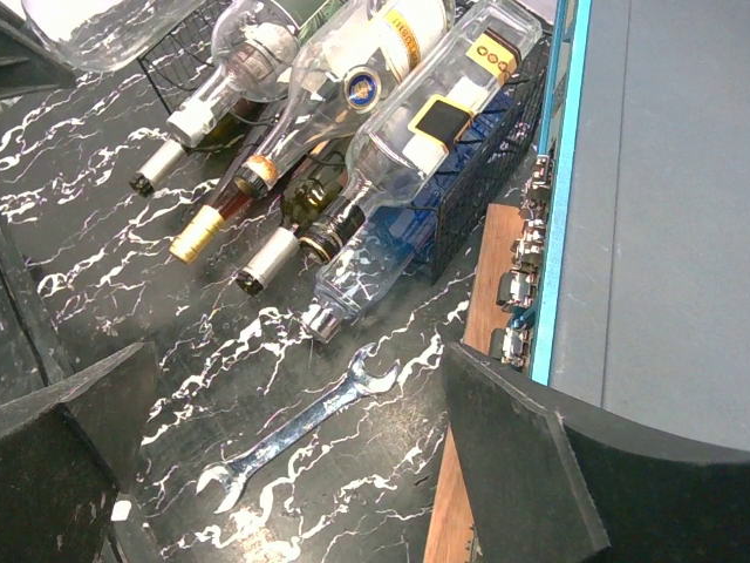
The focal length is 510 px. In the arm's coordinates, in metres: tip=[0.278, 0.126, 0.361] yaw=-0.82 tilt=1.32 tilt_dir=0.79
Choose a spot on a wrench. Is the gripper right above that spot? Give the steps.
Wrench: at (360, 386)
Spot straight below the gripper: (356, 470)
Gap right in the image ≈ 0.009 m
Gap up in the image ≈ 0.077 m
Image right, in the arm's axes = (cos(yaw), sin(yaw)) = (cos(-0.82), sin(-0.82)) = (0.682, -0.731)
Image up, in the arm's axes = (-sin(yaw), cos(yaw)) = (0.731, 0.682)
Move = gap right * image right + gap up * image up = 0.009 * (0.682, -0.731) + 0.077 * (0.731, 0.682) = (0.062, 0.046) m
Goal = tip + move = (0.278, 0.126) + (0.062, 0.046) = (0.340, 0.172) m
Distance to move = sqrt(0.062^2 + 0.046^2) = 0.077 m
Lined up (within 0.02 m)? 0.077 >= 0.02, so no
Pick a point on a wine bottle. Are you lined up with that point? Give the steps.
Wine bottle: at (450, 88)
Spot straight below the gripper: (356, 470)
Gap right in the image ≈ 0.098 m
Gap up in the image ≈ 0.263 m
Image right, in the arm's axes = (cos(yaw), sin(yaw)) = (cos(-0.82), sin(-0.82)) = (0.682, -0.731)
Image up, in the arm's axes = (-sin(yaw), cos(yaw)) = (0.731, 0.682)
Move = gap right * image right + gap up * image up = 0.098 * (0.682, -0.731) + 0.263 * (0.731, 0.682) = (0.259, 0.108) m
Goal = tip + move = (0.278, 0.126) + (0.259, 0.108) = (0.537, 0.234) m
Distance to move = sqrt(0.259^2 + 0.108^2) = 0.281 m
Lined up (within 0.02 m)? 0.281 >= 0.02, so no
